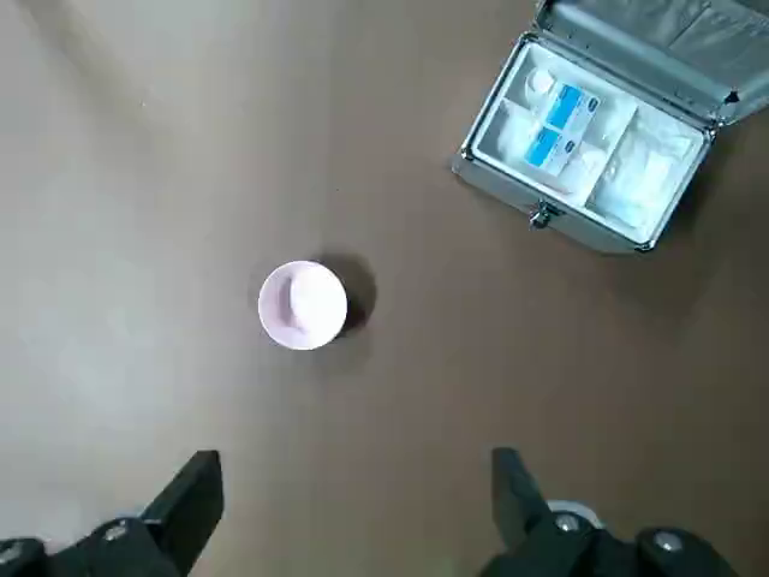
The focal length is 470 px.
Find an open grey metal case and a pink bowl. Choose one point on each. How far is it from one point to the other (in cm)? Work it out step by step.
Open grey metal case: pixel (604, 144), depth ≈ 54.3 cm
Pink bowl: pixel (304, 305), depth ≈ 66.5 cm
Difference across the image ≈ 42.0 cm
Depth difference = 66.5 - 54.3 = 12.2 cm
Total distance = √(difference across the image² + depth difference²) = √(42.0² + 12.2²) = 43.7 cm
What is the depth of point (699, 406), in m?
0.66
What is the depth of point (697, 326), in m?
0.65
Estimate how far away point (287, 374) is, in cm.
67.3
